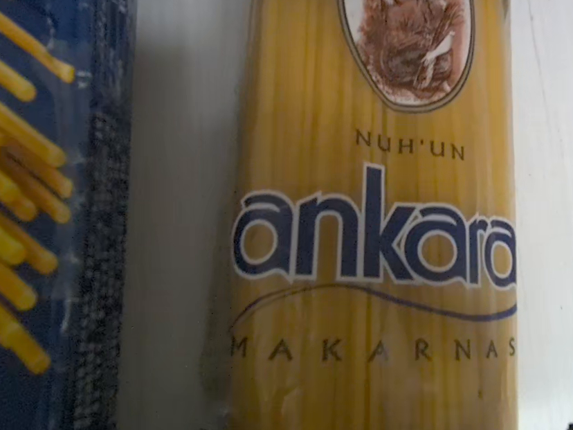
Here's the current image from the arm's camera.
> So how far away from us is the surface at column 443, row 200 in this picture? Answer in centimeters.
10.2 centimeters, roughly.
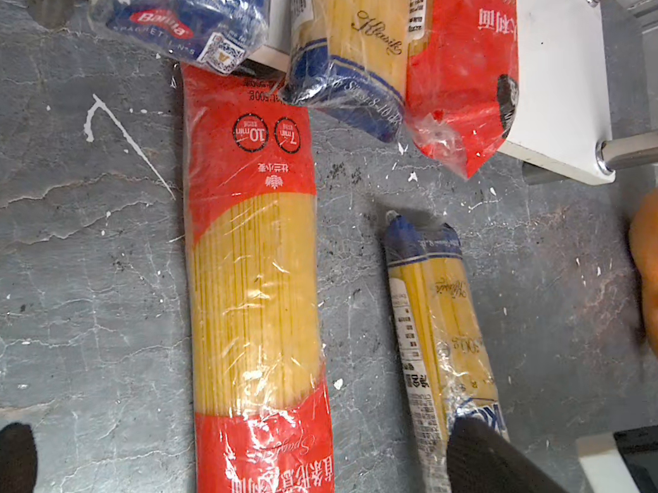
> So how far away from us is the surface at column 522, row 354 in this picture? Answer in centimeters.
45.2 centimeters, roughly.
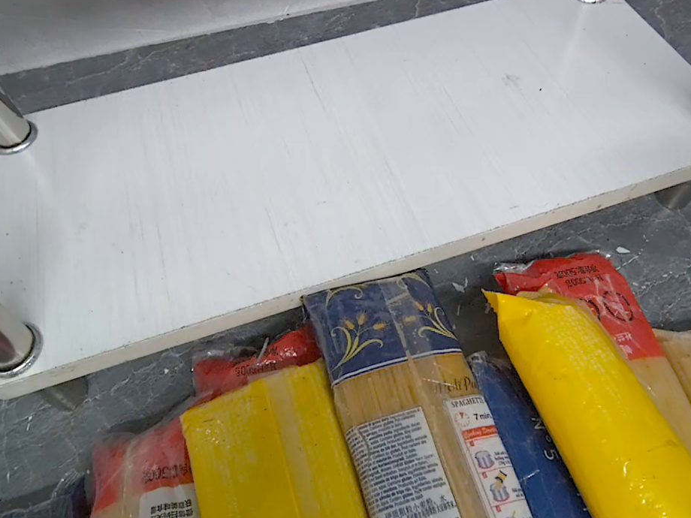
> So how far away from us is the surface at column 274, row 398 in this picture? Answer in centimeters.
25.7 centimeters, roughly.
